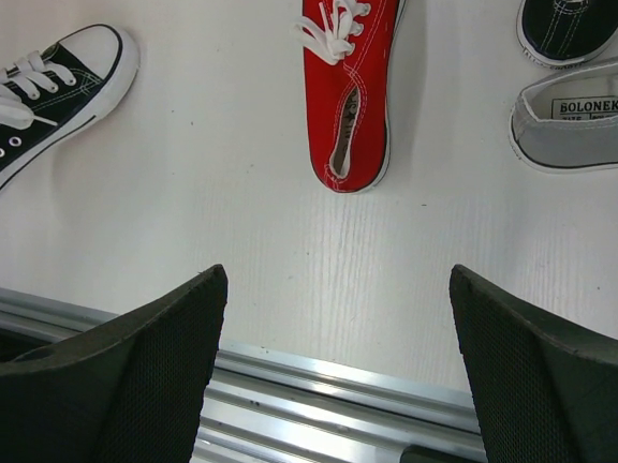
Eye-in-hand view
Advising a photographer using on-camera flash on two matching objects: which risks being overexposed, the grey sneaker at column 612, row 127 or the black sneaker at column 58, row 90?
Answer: the grey sneaker
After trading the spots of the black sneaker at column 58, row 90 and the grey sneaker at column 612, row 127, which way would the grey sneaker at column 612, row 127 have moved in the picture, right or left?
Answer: left
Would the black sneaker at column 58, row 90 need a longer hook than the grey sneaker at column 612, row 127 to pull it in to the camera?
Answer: yes
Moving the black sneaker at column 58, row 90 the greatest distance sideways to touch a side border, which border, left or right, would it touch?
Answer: right
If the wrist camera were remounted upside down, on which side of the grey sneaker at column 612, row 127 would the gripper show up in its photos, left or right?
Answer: right
